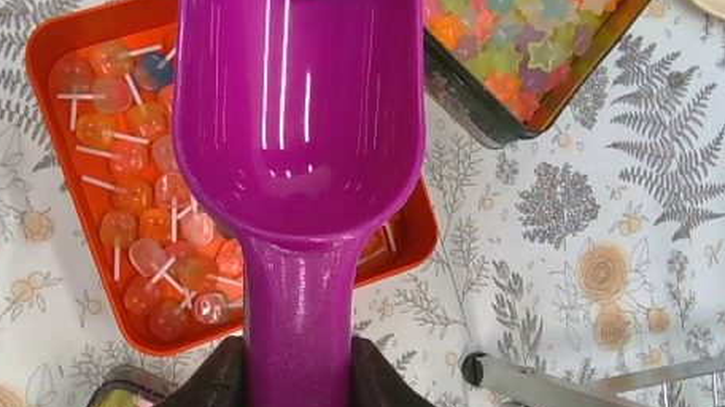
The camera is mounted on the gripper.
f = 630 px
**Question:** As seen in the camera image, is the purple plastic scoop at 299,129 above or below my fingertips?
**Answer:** Above.

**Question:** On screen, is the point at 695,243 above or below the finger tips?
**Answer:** Above.

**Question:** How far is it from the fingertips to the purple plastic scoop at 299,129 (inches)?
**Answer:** Approximately 2.3 in.

